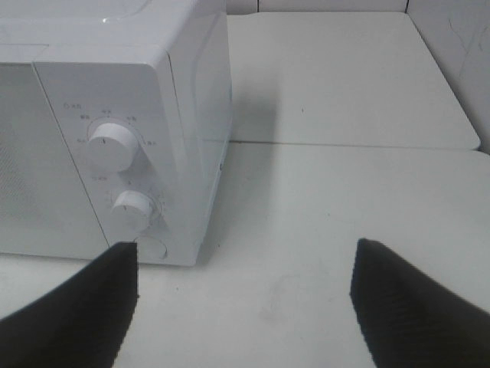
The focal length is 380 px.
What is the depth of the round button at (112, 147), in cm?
32.2
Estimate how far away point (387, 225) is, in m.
0.476
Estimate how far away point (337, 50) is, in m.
0.847
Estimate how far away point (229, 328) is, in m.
0.382
